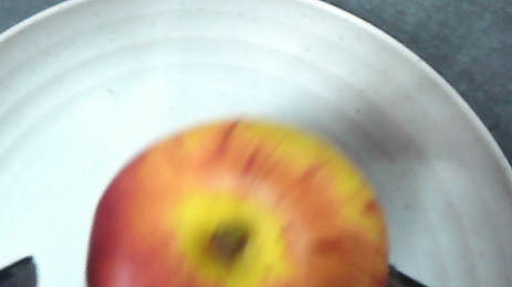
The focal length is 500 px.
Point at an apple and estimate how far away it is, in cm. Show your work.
Position in the image: (237, 274)
Edge pixels: (88, 248), (388, 276)
Size in the image = √((388 − 88)² + (276 − 248)²) = 301 px
True size ≈ 6.3 cm
Depth = focal length × true size / size in the image = 500 × 6.3 / 301 = 10.5 cm
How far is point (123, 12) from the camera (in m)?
0.16
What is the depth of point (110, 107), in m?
0.17
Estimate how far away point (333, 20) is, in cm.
15.1
